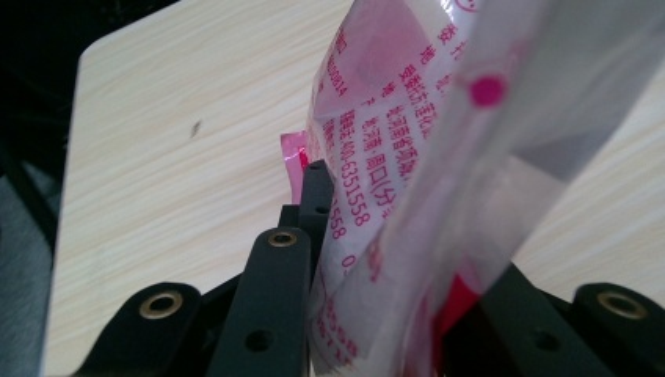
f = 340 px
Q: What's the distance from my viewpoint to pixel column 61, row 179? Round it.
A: 115 centimetres
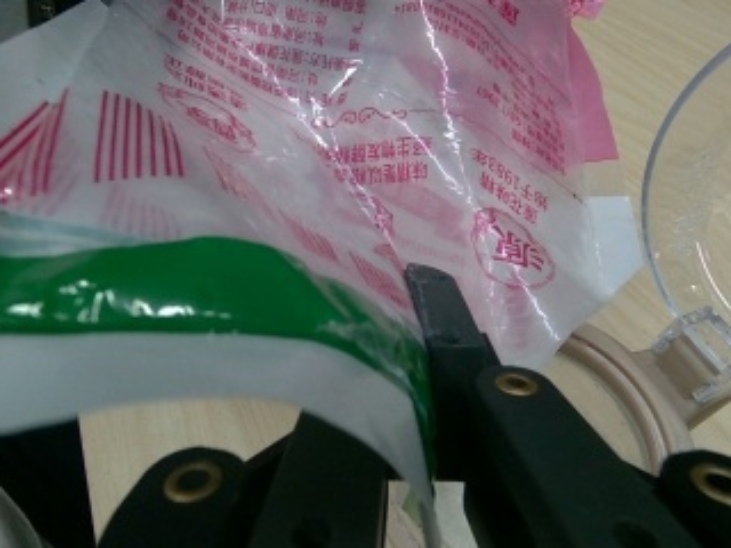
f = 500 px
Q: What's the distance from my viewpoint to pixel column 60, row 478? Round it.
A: 31 centimetres
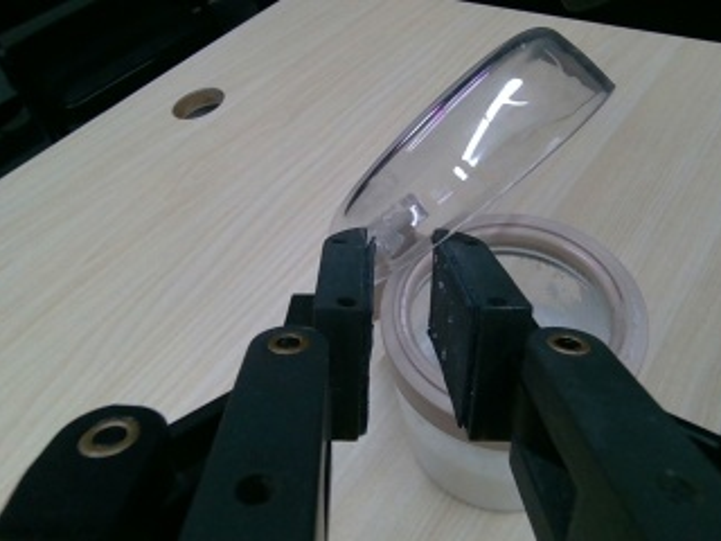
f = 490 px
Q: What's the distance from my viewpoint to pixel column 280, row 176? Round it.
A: 36 centimetres
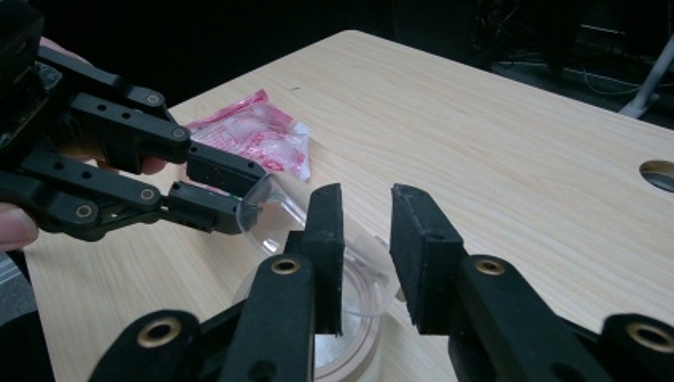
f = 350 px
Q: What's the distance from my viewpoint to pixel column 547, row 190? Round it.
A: 34 centimetres
